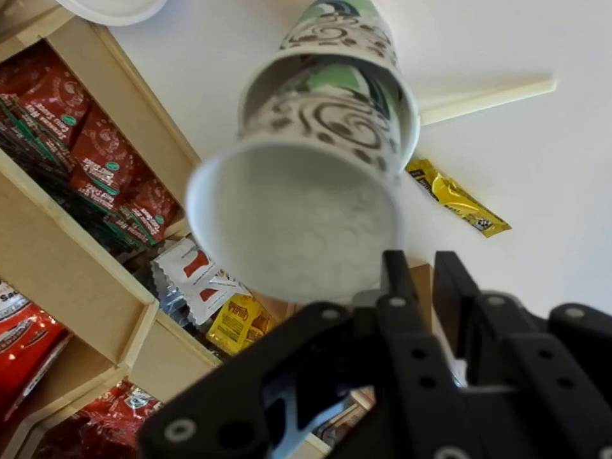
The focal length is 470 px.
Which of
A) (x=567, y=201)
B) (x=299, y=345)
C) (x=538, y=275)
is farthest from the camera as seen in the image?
(x=538, y=275)

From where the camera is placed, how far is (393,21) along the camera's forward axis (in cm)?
29.8

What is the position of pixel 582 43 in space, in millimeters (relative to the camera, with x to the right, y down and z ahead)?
(174, -117, 286)

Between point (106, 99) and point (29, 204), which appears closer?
point (29, 204)

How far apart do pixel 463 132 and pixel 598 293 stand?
0.24 metres

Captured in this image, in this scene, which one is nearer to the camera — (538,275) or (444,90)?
(444,90)

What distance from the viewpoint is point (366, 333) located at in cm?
12.1

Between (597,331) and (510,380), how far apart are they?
0.099 ft

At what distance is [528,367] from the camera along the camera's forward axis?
9.1 centimetres

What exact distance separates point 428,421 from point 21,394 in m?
0.28

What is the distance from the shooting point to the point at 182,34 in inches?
12.93

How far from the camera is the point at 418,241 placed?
17.03 inches

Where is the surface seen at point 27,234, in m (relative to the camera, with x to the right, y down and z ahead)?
(-0.146, 0.003, 0.255)

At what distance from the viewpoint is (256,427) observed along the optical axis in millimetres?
86

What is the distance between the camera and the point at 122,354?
297 mm

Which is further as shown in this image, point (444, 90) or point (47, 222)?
point (444, 90)

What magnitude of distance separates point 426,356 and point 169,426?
0.05 metres

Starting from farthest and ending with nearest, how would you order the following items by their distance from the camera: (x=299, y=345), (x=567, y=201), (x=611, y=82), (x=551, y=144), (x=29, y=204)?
(x=567, y=201) > (x=551, y=144) > (x=611, y=82) > (x=29, y=204) > (x=299, y=345)

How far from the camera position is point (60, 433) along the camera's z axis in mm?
338

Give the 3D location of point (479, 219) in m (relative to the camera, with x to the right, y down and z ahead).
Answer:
(0.149, -0.008, 0.393)

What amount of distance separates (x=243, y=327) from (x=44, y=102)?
0.24 metres

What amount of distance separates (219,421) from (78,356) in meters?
0.25

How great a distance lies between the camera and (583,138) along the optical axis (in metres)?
0.33
